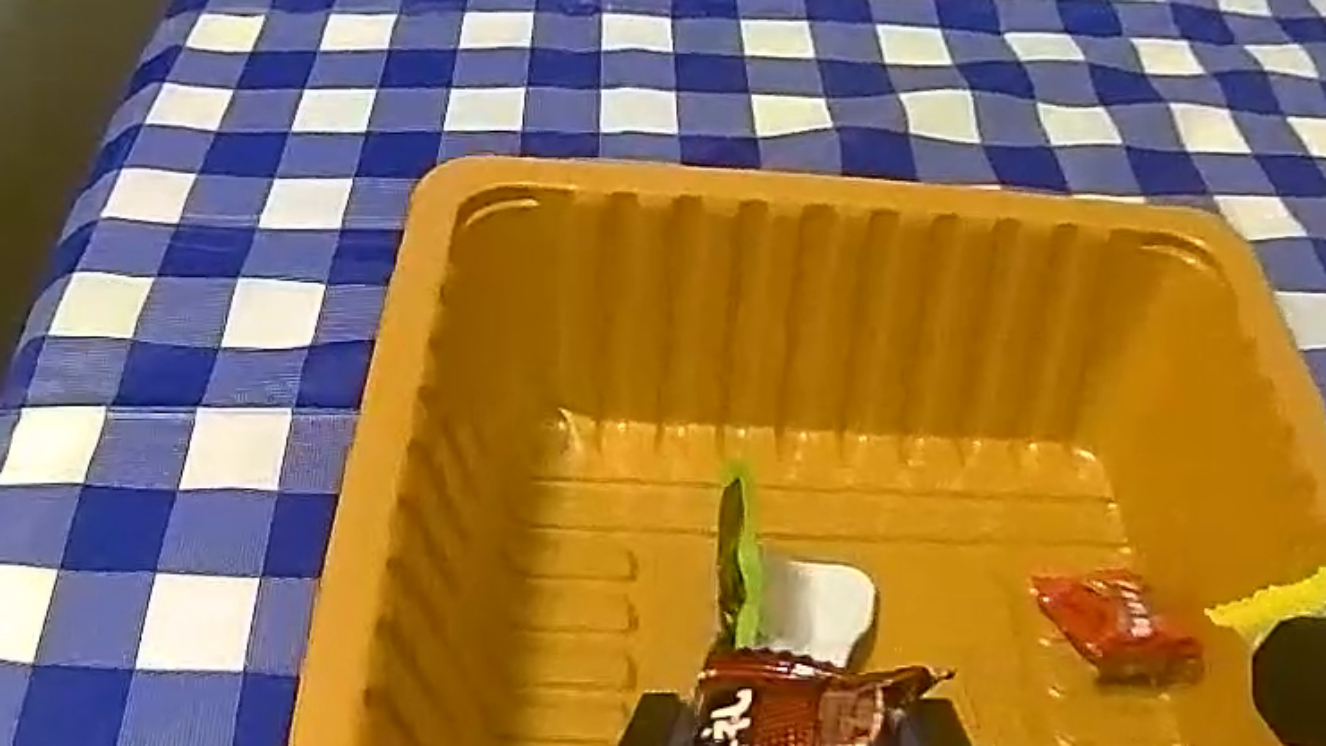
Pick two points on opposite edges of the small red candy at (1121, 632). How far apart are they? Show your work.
True size ~ 3.9 cm
Edges: (1063, 575), (1175, 686)
Size in pixels = sqrt((1175 - 1063)**2 + (686 - 575)**2) = 158 px
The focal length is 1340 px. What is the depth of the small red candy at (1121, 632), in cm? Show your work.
Distance = focal length * true size / size in pixels = 1340 * 3.9 / 158 = 33.1 cm
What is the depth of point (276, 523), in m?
0.318
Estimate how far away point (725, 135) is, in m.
0.465
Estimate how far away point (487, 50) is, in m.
0.488
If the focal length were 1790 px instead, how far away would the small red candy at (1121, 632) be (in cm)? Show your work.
Distance = focal length * true size / size in pixels = 1790 * 3.9 / 158 = 44.2 cm
